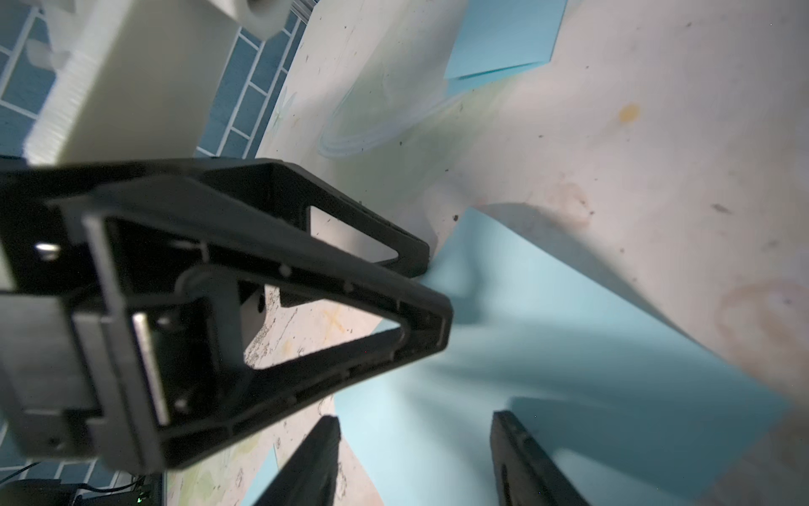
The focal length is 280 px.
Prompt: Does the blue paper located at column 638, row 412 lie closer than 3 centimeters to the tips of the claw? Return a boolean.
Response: false

